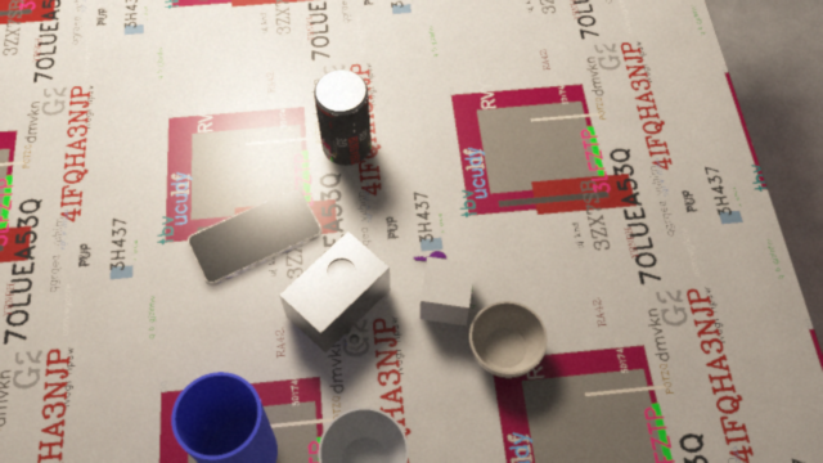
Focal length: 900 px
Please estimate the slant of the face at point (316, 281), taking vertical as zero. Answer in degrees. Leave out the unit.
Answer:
90
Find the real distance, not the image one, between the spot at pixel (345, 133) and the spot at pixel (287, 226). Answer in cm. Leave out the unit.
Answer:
13.8
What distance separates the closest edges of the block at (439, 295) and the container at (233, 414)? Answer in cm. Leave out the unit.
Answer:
21.3
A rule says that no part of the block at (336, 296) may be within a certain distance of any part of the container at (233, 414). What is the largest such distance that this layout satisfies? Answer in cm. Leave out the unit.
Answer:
10.4
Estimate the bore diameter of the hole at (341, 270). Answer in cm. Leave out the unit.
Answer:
3.3
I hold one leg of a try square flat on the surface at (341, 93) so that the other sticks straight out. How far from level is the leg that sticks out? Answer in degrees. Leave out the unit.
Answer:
90
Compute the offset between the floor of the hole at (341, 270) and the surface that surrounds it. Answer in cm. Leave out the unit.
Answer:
0.6
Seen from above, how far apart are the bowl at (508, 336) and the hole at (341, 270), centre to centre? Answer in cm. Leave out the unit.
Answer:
20.4
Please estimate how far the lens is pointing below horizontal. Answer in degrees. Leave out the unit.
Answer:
62
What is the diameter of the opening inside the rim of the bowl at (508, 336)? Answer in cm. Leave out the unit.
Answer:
8.3
